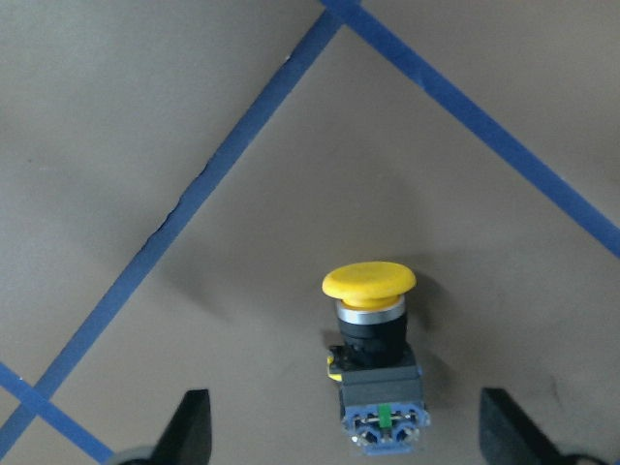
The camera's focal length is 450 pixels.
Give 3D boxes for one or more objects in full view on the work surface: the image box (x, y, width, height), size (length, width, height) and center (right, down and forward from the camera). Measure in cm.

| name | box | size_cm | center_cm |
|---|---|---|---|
| yellow push button switch | [323, 262, 94, 49] | [3.7, 1.5, 3.4] | [2.4, 2.1, 18.9] |

